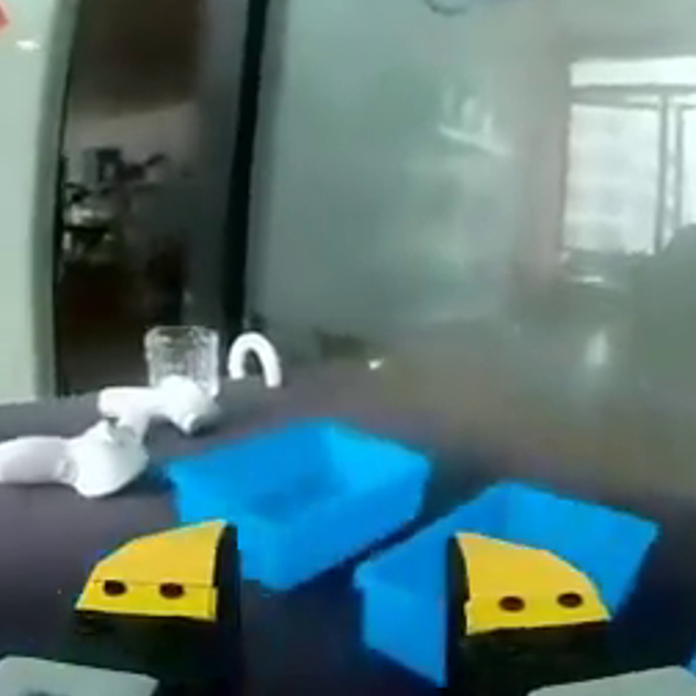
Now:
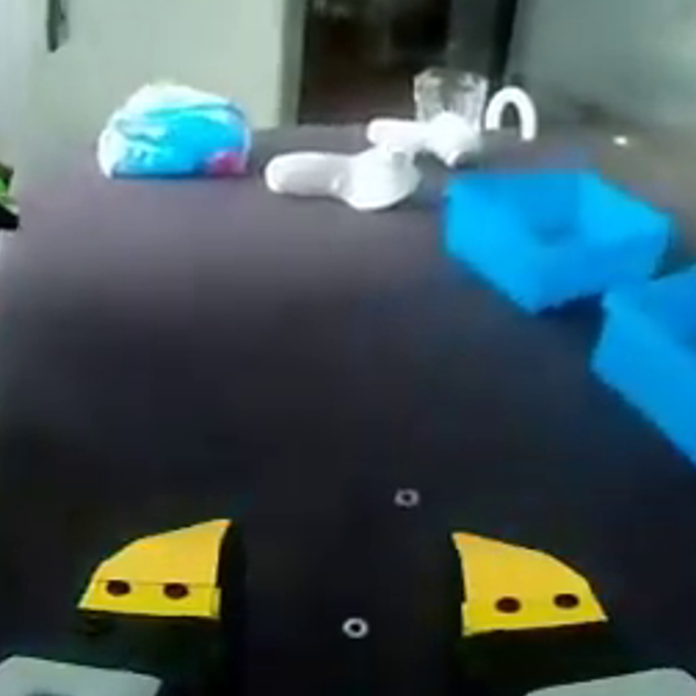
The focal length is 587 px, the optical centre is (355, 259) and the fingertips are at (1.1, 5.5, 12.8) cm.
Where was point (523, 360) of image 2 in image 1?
[294, 643]
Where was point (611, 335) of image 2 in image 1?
[376, 611]
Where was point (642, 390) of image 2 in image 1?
[431, 657]
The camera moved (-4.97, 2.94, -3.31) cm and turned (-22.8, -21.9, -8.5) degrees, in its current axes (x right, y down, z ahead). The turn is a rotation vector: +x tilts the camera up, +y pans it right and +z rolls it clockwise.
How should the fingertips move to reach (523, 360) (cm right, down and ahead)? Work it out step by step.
Match in image 1: (294, 643)
Lens distortion: too large to triangulate
Estimated depth ≈ 34.2 cm
Right of the camera ≈ 10.2 cm
Down from the camera ≈ 6.1 cm
Offset = (right, down, depth) − fingertips = (10.2, 6.1, 34.2) − (1.1, 5.5, 12.8) = (9.1, 0.6, 21.4) cm
Between the fingers? no
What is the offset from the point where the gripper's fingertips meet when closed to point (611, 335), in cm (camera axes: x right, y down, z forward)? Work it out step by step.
Match in image 1: (376, 611)
Lens distortion: too large to triangulate
Estimated depth ≈ 32.1 cm
Right of the camera ≈ 15.1 cm
Down from the camera ≈ 4.5 cm
Offset = (right, down, depth) − fingertips = (15.1, 4.5, 32.1) − (1.1, 5.5, 12.8) = (14.0, -1.0, 19.3) cm
Between the fingers? no
